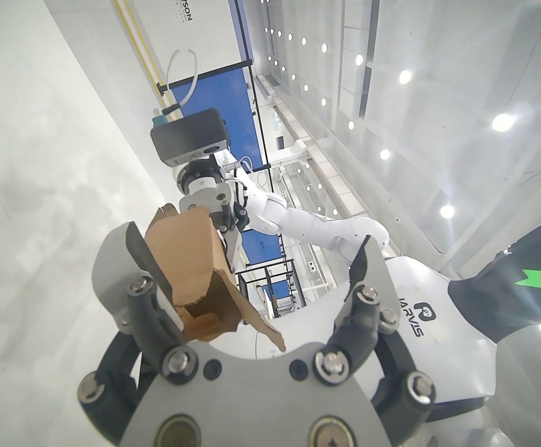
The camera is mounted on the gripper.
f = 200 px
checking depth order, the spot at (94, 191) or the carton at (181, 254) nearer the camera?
carton at (181, 254)
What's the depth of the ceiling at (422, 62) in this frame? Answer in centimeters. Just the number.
315.6
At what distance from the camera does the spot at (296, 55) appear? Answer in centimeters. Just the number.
608.9
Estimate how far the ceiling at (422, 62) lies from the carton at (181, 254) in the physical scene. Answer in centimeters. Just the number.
500.8
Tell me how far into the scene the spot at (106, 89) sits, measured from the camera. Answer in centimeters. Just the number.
141.9
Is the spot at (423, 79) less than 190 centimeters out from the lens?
no
